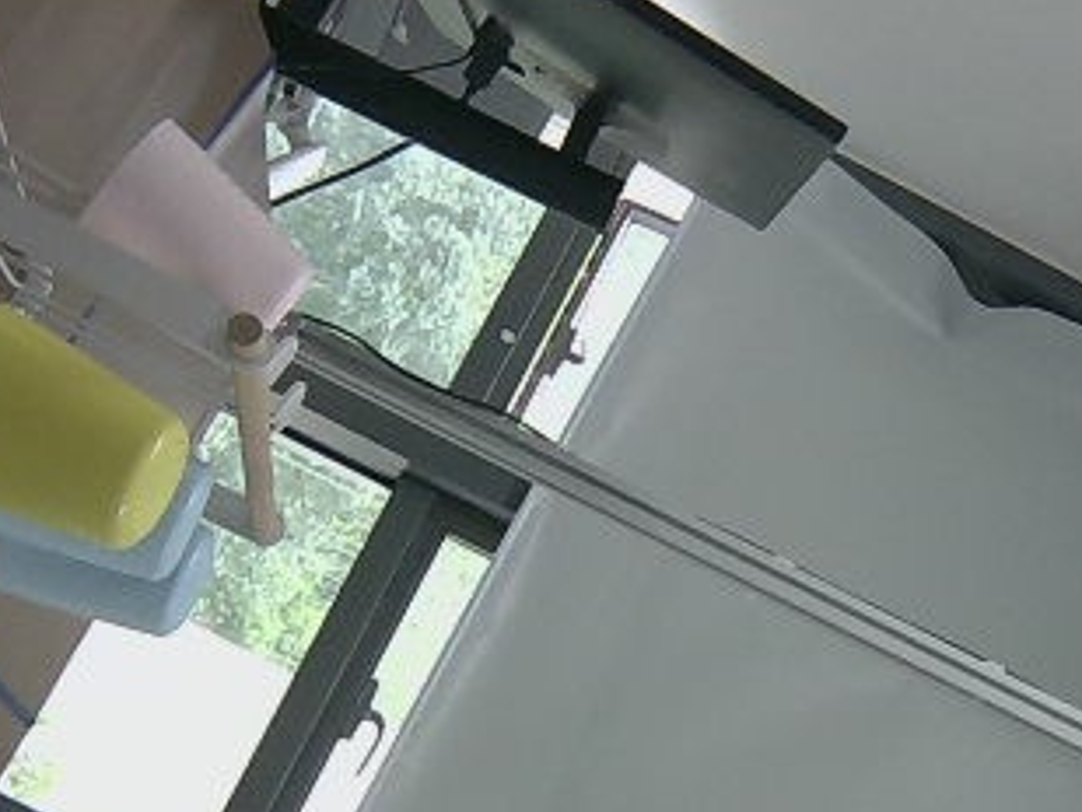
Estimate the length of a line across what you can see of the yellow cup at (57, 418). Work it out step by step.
Real size: about 6.5 cm
Edges: (10, 514), (88, 357)
Size in pixels = sqrt((88 - 10)^2 + (514 - 357)^2) = 175 px
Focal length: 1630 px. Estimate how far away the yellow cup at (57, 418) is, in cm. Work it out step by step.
Distance from the camera = focal length * real size / size in pixels = 1630 * 6.5 / 175 = 60.5 cm
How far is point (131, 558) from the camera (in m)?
0.696
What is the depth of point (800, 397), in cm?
287.1
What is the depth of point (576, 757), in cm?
262.5
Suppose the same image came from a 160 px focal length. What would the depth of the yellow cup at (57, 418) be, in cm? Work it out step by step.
Distance from the camera = focal length * real size / size in pixels = 160 * 6.5 / 175 = 5.9 cm
